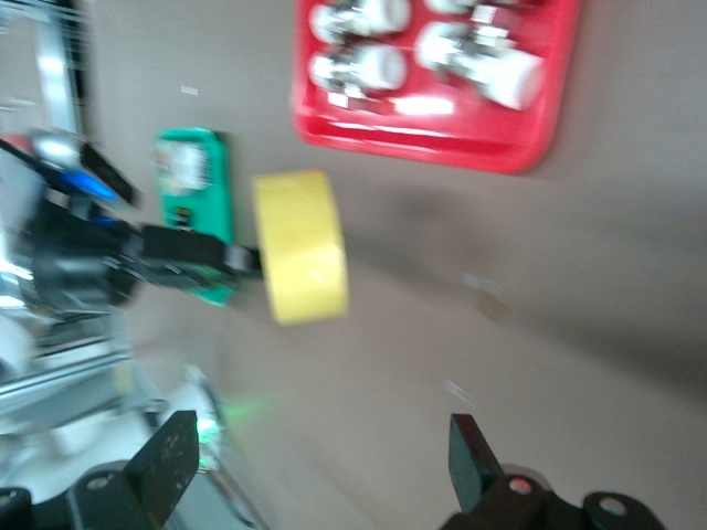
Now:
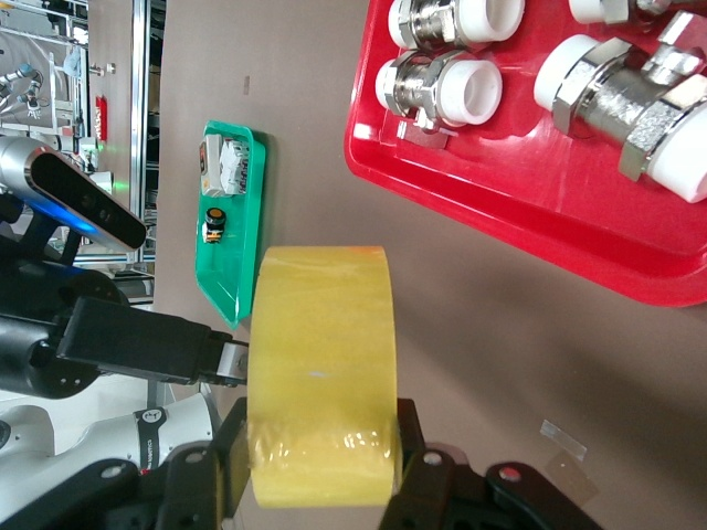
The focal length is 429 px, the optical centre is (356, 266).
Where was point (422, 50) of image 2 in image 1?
[344, 43]
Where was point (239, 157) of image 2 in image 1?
[200, 155]
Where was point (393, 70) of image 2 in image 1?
[327, 60]
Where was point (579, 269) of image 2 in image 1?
[468, 166]
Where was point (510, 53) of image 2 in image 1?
[405, 39]
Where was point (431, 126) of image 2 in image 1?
[362, 96]
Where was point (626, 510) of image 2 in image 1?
[524, 312]
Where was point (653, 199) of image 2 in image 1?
[501, 115]
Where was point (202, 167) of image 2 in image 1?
[164, 171]
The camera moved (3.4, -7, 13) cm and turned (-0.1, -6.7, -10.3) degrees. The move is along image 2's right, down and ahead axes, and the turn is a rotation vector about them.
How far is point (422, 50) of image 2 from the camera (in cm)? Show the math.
Match in image 1: (344, 43)
Lens distortion: small
With the camera's turn undone = (344, 43) rotated by (0.1, 6.7, 10.3) degrees = (435, 46)
Disparity in x = 435 − 422 = 13 px
Pixels from centre = 435 − 356 = 79 px
Depth = (focal length × move right − pixels from centre × move ahead) ÷ disparity = (429 × 3.4 − 79 × 13) ÷ 13 = (1458.6 − 1027) ÷ 13 = 431.6 ÷ 13 = 33.2 cm
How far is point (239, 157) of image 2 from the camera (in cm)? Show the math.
Match in image 1: (200, 155)
Lens distortion: small
With the camera's turn undone = (200, 155) rotated by (0.1, 6.7, 10.3) degrees = (276, 137)
Disparity in x = 276 − 239 = 37 px
Pixels from centre = 276 − 356 = -80 px
Depth = (focal length × move right − pixels from centre × move ahead) ÷ disparity = (429 × 3.4 − (-80) × 13) ÷ 37 = (1458.6 − (-1040)) ÷ 37 = 2498.6 ÷ 37 = 67.5 cm
